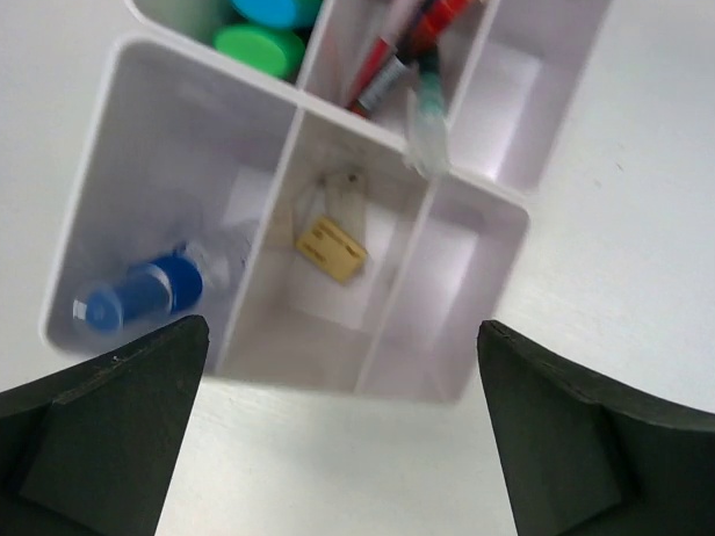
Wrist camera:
A string stretched from point (650, 472) to point (35, 444) would measure 9.1 cm.
Looking through the camera, point (338, 480) is about 27.4 cm away.
The range from the camera to point (121, 160) is 13.7 cm.
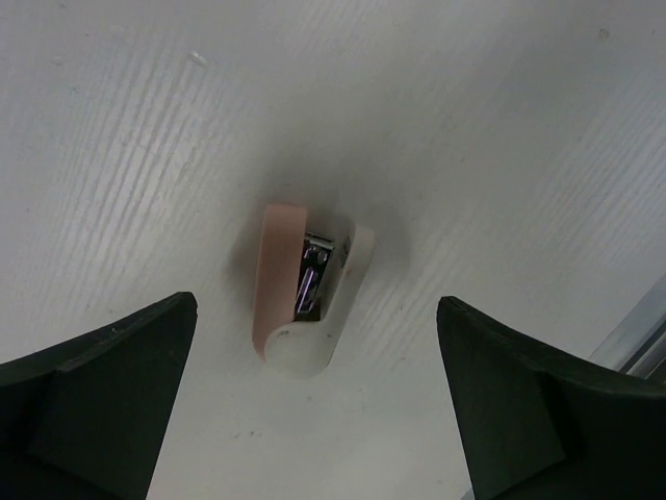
A string stretched from point (441, 78) to point (18, 213) would measure 17.3 cm.
Looking through the camera, point (441, 78) is about 15.0 cm away.
The range from the camera to point (227, 41) is 14.3 cm.
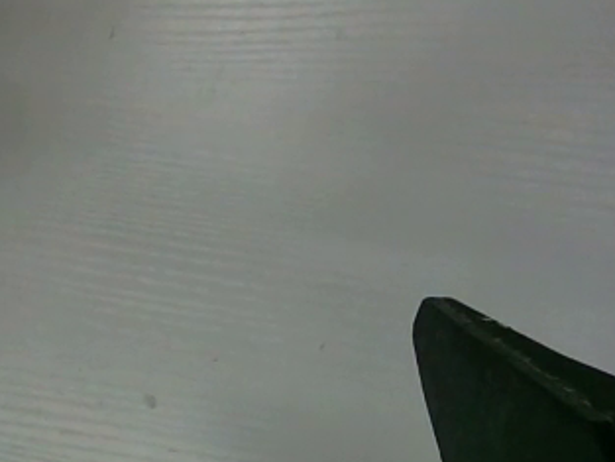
A string stretched from point (252, 40) to point (142, 435) would measure 14.1 cm.
Looking through the camera, point (570, 276) is about 24.6 cm away.
The range from the camera to point (511, 437) is 11.1 cm.
